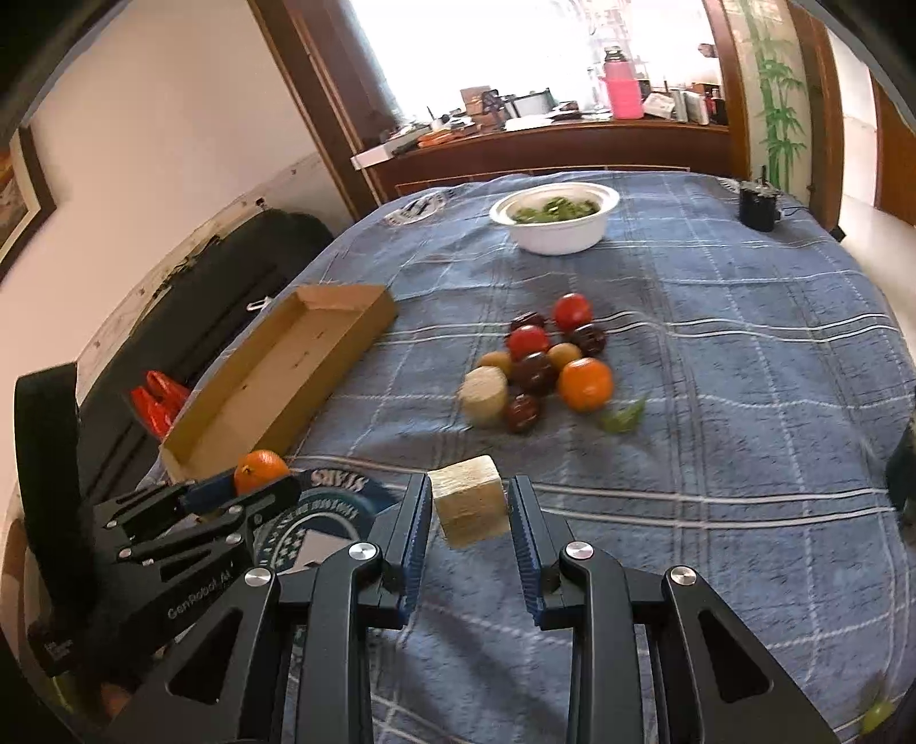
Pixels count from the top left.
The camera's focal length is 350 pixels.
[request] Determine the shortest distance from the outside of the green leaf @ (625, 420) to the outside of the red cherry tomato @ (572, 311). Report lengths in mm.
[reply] 77mm
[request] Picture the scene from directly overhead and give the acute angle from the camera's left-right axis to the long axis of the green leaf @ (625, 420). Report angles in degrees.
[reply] 12 deg
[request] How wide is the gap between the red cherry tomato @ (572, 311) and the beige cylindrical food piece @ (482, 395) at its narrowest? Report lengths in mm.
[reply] 69mm
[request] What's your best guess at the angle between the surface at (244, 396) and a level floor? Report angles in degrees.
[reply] 1 deg
